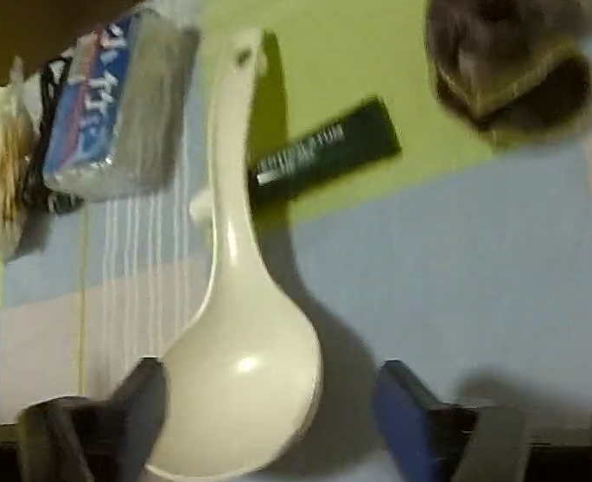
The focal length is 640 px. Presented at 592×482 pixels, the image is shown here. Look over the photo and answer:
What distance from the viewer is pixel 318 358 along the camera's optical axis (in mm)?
199

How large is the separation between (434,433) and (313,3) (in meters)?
0.210

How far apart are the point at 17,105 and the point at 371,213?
19.7 cm

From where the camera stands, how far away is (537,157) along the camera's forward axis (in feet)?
0.633

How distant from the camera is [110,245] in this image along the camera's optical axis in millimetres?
288

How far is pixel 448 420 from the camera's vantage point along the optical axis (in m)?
0.097

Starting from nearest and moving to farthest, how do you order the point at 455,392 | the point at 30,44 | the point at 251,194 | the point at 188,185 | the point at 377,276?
1. the point at 455,392
2. the point at 377,276
3. the point at 251,194
4. the point at 188,185
5. the point at 30,44

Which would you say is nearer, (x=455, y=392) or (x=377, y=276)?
(x=455, y=392)

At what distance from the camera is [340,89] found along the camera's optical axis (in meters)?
0.242

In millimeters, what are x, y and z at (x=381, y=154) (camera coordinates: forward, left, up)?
(220, -30, 30)

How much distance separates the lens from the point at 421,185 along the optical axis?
21.3 cm

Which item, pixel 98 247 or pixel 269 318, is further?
pixel 98 247

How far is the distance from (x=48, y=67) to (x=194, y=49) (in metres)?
0.095

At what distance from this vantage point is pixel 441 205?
0.680ft

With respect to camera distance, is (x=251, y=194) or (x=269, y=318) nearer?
(x=269, y=318)

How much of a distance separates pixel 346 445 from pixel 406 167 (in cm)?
9.5

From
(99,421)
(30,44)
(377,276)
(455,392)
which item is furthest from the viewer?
(30,44)

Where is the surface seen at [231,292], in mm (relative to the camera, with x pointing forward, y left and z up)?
(226, 23, -18)

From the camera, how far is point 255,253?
224 mm

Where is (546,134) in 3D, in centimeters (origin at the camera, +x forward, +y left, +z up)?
(18.6, -7.7, 3.2)

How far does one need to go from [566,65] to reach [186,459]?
0.166 metres

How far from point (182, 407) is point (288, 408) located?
0.137 feet

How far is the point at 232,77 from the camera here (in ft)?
0.848
